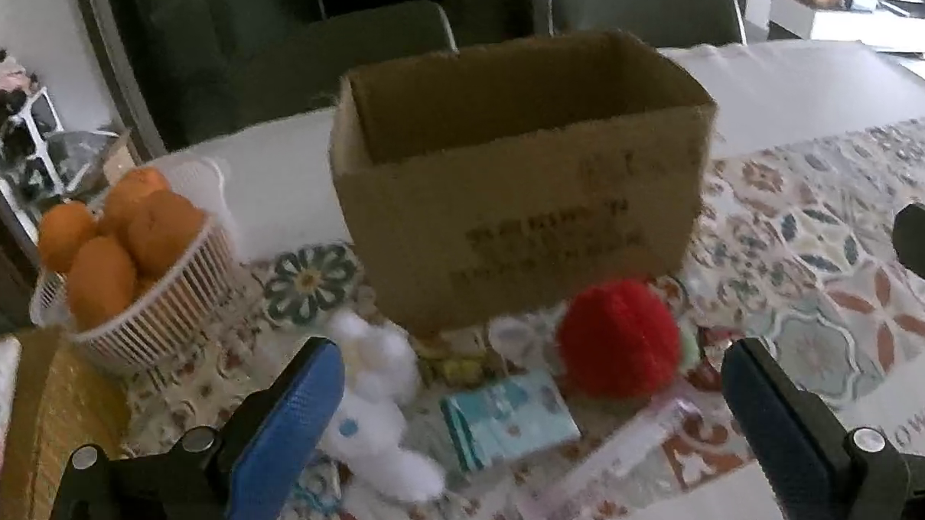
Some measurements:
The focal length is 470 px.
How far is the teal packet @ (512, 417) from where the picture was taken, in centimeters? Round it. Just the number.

26

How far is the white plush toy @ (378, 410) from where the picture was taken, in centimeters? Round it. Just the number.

25

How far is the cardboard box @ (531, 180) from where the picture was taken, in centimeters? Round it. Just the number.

26

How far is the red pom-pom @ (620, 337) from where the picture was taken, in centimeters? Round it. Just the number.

25

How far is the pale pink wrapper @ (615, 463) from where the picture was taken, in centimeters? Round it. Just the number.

24

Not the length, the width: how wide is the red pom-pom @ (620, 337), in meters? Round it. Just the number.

0.08

